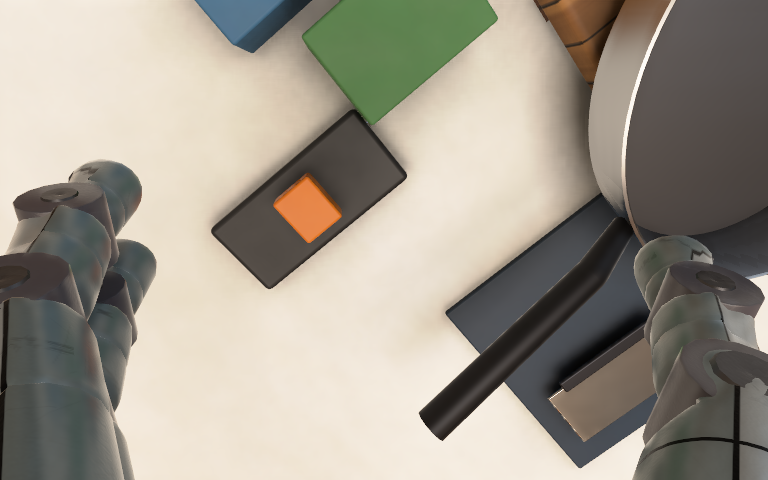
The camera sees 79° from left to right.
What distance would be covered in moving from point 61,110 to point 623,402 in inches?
18.49

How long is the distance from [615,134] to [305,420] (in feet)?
1.024

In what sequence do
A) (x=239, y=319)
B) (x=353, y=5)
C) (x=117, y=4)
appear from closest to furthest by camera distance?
(x=353, y=5) < (x=117, y=4) < (x=239, y=319)

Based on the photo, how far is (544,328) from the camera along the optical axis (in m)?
0.278

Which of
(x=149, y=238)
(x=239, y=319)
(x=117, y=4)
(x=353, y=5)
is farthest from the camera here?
(x=239, y=319)

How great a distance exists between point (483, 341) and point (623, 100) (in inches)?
8.14

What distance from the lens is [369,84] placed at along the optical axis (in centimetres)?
25.7

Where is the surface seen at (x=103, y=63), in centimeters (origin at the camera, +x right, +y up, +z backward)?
(-17.6, 11.1, -29.4)

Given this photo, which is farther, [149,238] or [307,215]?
[149,238]

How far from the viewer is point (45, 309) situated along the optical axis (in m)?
0.065

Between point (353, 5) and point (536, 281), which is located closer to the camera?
point (353, 5)

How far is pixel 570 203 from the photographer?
0.354m

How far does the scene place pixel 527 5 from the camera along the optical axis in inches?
12.17

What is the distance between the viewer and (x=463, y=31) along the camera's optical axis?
25.3 cm

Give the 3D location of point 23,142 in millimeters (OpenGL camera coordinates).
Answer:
(-233, 63, -303)

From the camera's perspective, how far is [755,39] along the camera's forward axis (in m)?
0.295

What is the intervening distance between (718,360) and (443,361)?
31.8 cm

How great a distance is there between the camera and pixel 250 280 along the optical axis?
347 mm

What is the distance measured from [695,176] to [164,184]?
0.373 metres

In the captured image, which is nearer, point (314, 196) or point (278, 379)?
point (314, 196)

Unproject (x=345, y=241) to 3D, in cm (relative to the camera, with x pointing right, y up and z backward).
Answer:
(-2.8, -0.1, -34.5)

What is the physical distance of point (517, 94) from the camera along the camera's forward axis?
326mm

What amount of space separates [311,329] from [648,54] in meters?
0.280
